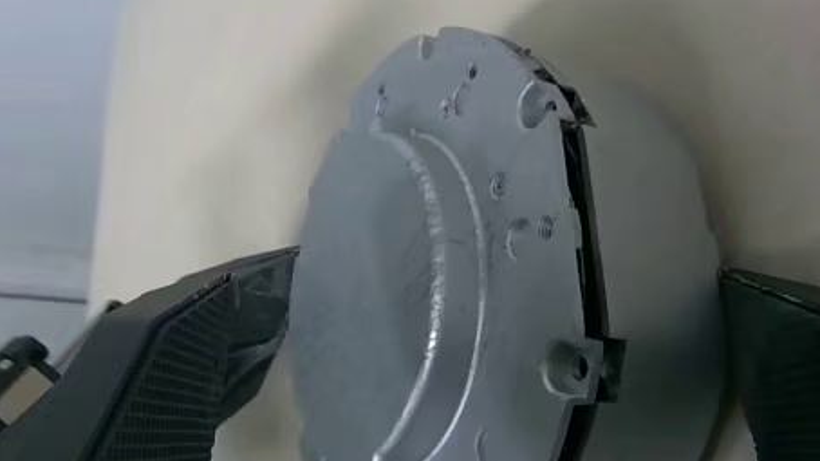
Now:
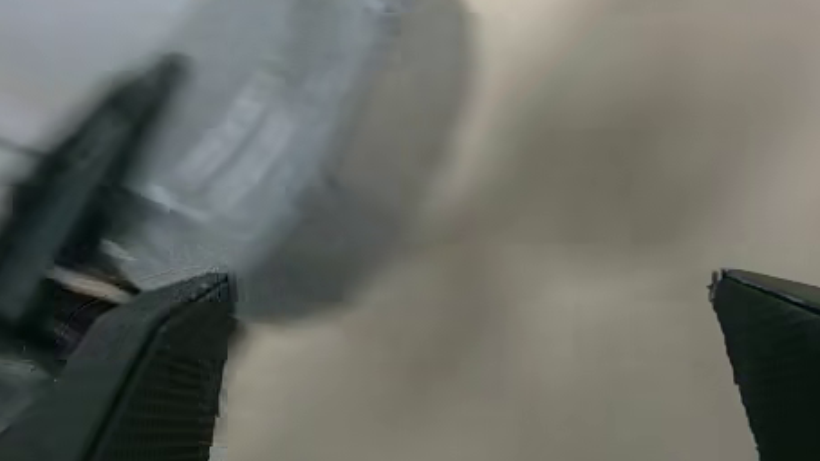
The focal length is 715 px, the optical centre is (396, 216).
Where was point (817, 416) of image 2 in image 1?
on the gripper
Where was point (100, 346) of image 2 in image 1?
on the gripper
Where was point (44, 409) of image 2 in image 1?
on the gripper
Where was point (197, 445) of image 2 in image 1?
on the gripper
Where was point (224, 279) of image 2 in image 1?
on the gripper
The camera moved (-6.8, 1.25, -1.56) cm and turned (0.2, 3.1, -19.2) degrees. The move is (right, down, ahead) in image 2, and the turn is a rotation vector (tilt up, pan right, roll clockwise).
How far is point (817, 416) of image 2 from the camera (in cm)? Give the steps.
In image 1: it moves with the camera, so can't triangulate
Depth ≈ 7.7 cm
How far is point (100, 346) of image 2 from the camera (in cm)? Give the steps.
In image 1: it moves with the camera, so can't triangulate
Depth ≈ 7.4 cm
